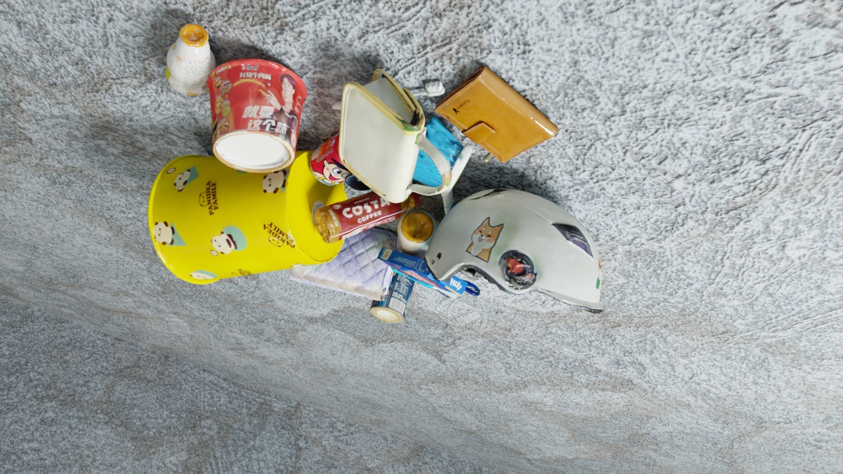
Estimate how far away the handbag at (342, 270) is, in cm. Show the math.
Opposite edges: (289, 270), (392, 271)
Real span ≈ 20.0 cm
Apparent span = sqrt((392 - 289)^2 + (271 - 270)^2) = 103 px
Focal length ≈ 600 px
Distance from the camera = focal length * real span / apparent span = 600 * 20.0 / 103 = 116.5 cm
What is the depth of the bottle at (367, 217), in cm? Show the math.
Opposite edges: (316, 228), (420, 195)
Real span ≈ 17.5 cm
Apparent span = sqrt((420 - 316)^2 + (228 - 195)^2) = 109 px
Distance from the camera = focal length * real span / apparent span = 600 * 17.5 / 109 = 96.3 cm
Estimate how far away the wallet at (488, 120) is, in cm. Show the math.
Opposite edges: (458, 86), (531, 147)
Real span ≈ 12.7 cm
Apparent span = sqrt((531 - 458)^2 + (147 - 86)^2) = 95 px
Distance from the camera = focal length * real span / apparent span = 600 * 12.7 / 95 = 80.2 cm
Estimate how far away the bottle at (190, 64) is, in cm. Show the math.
Opposite edges: (191, 23), (191, 96)
Real span ≈ 9.9 cm
Apparent span = 96 - 23 = 73 px
Distance from the camera = focal length * real span / apparent span = 600 * 9.9 / 73 = 81.4 cm
